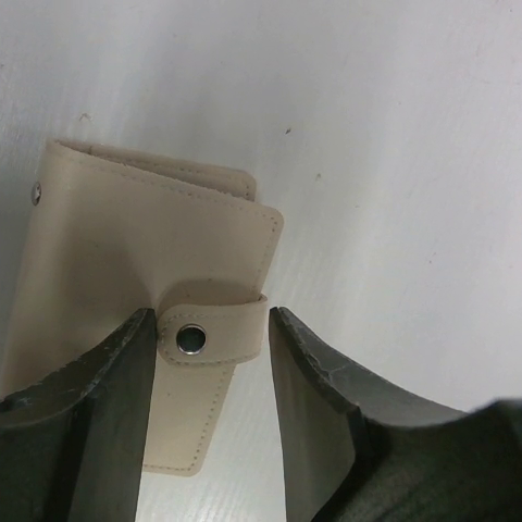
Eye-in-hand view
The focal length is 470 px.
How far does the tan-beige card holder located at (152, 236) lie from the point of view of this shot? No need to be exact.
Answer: About 15 centimeters.
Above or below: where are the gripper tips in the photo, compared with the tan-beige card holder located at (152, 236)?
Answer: Below.
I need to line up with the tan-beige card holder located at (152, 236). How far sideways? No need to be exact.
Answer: Left 2 centimeters.
